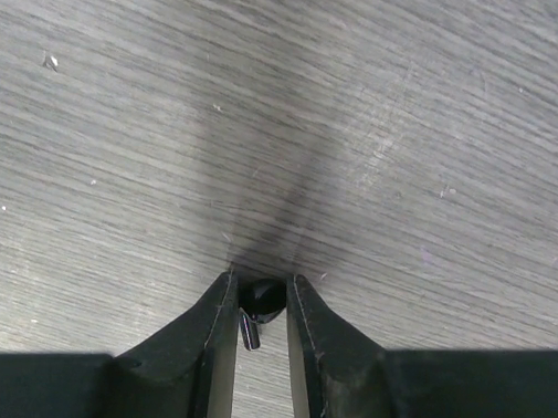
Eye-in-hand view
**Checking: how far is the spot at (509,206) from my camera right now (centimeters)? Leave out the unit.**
13.4

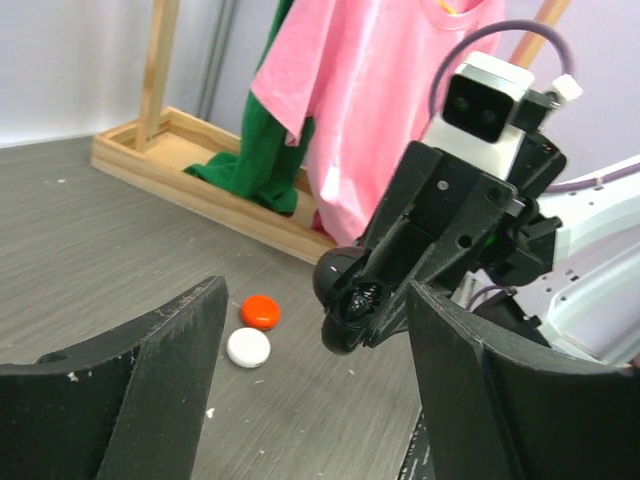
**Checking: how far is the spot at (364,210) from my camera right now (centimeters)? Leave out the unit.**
58.2

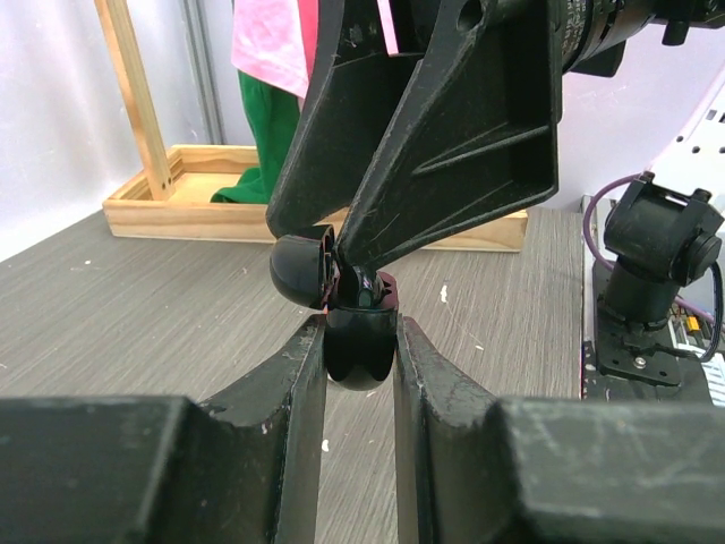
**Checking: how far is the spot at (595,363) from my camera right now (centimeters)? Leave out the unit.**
42.8

